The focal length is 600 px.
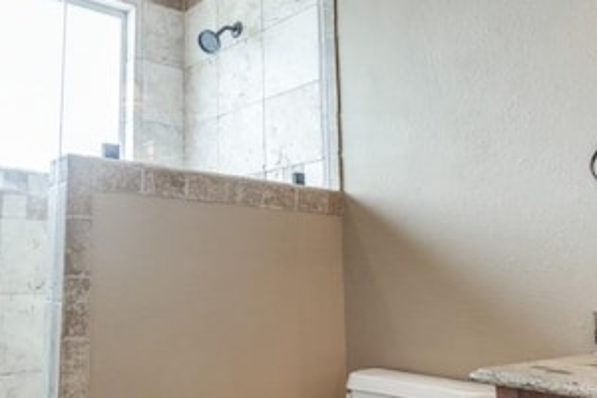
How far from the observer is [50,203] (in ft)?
5.28

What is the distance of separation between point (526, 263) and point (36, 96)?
6.27 feet

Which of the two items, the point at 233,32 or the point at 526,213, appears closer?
the point at 526,213

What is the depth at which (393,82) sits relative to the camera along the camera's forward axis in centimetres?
214

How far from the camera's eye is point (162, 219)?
1734mm

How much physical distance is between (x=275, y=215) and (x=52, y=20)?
51.8 inches

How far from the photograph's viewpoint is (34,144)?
2425 mm

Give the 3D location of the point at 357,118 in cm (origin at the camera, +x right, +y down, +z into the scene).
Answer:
(19, -29, 224)

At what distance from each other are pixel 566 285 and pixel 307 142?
40.2 inches

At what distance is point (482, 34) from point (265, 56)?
37.3 inches

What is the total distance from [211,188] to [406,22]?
0.86m

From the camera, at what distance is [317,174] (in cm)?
232

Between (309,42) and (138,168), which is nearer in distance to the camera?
(138,168)

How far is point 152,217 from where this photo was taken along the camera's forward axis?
171 cm

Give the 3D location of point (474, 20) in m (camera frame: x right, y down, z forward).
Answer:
(0.50, -0.53, 1.93)

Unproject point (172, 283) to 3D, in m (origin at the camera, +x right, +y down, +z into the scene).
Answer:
(-0.37, 0.25, 1.73)

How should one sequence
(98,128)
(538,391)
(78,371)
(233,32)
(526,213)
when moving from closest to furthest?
(538,391) < (78,371) < (526,213) < (98,128) < (233,32)

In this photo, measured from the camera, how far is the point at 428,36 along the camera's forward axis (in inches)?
80.4

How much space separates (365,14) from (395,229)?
2.55 ft

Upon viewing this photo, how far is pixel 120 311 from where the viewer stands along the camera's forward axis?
1600 millimetres

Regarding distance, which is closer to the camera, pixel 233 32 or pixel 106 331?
pixel 106 331

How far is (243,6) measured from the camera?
264 cm

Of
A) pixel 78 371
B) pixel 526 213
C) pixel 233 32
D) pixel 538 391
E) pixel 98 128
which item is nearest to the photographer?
pixel 538 391
